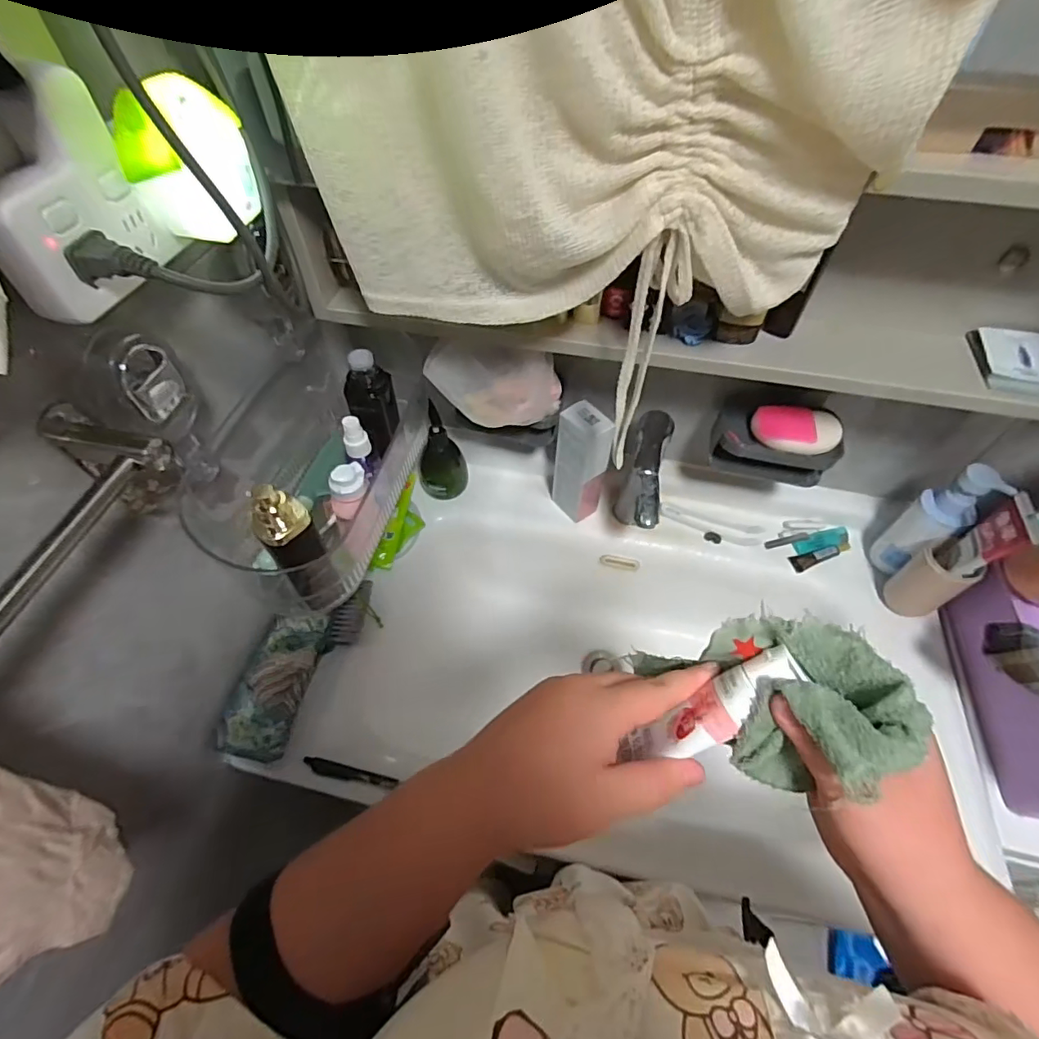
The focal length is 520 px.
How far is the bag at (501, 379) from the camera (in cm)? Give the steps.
Opposite edges: (425, 378), (562, 390)
Real size ≈ 15.4 cm
Size in pixels = √((562 - 425)² + (390 - 378)²) = 138 px
Distance from the camera = focal length × real size / size in pixels = 520 × 15.4 / 138 = 58.0 cm
